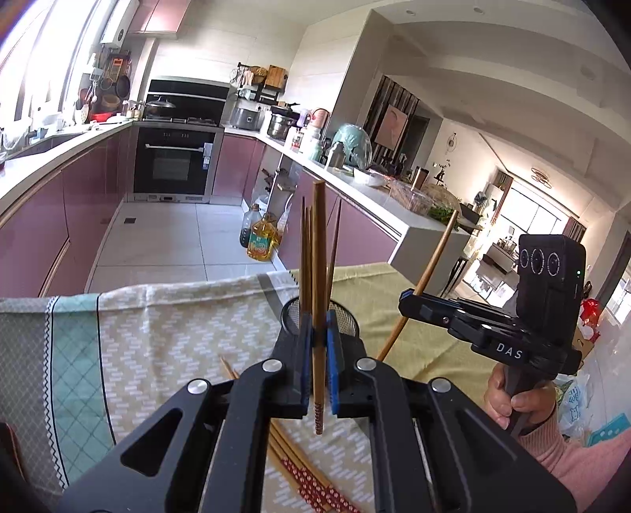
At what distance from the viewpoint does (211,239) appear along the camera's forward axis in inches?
70.01

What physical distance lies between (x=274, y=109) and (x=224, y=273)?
57.18 inches

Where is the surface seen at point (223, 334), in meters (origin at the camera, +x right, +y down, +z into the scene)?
(-0.128, 0.108, 0.303)

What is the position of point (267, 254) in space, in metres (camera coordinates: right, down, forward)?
(-0.366, -0.009, 1.765)

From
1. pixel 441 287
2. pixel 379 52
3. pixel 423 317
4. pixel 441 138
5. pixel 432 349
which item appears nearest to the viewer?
pixel 423 317

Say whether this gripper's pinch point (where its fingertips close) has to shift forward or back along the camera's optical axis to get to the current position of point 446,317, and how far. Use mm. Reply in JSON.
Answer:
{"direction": "forward", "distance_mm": 29}

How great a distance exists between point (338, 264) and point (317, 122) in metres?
1.175

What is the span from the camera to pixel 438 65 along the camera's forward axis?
1777 millimetres

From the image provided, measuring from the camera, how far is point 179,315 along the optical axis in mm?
293

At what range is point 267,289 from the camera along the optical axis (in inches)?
15.71

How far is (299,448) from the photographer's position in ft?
0.660

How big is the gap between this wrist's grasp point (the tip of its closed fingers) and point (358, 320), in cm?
30.8

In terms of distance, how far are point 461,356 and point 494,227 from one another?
662.9 cm

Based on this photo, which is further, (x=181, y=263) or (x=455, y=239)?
(x=181, y=263)

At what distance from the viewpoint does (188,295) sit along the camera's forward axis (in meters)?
0.318

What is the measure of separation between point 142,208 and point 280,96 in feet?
6.313

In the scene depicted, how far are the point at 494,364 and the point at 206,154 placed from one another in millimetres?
2425

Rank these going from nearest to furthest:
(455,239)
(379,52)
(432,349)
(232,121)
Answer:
1. (432,349)
2. (455,239)
3. (379,52)
4. (232,121)

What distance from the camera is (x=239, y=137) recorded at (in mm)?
2016

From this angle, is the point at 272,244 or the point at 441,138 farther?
the point at 441,138

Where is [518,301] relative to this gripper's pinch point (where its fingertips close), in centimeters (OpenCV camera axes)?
(19.8, 1.0, 4.3)

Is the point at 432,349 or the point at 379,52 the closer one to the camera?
the point at 432,349

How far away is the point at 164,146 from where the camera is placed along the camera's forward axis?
1.697 metres

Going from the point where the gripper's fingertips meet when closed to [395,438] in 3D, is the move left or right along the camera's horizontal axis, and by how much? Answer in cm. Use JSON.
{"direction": "right", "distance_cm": 2.0}

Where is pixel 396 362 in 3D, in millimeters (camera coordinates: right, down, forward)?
(130, 175, 353)

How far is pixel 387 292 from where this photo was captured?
52.8cm

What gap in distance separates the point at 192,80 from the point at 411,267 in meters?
2.587
